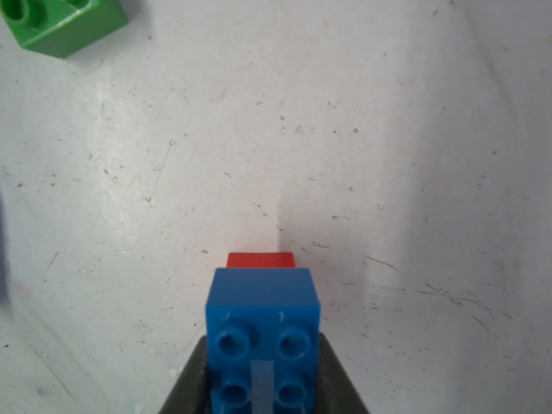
How far is the blue brick located at <262, 307> from me, looking through this camera, in cm? -> Approx. 7.2cm.
How far from the camera would you say point <413, 351> is, in cm? -> Approx. 15.8cm.
Estimate how far from the lens point <83, 118> is. In cm, please. -> Approx. 10.5cm.
Estimate how far the blue brick located at <262, 307> lies from point <132, 16> in the physical scene. In cm, please. -> Approx. 11.0cm.
What's the range from the camera to point <132, 16>, in cm? -> Approx. 9.6cm.
camera distance: point <25, 60> less than point <530, 101>? -> Yes.
distance camera point <194, 289>
In cm, please. -> Approx. 13.5cm.
How far back from the lens is point <386, 284>, in cm? -> Approx. 14.3cm.
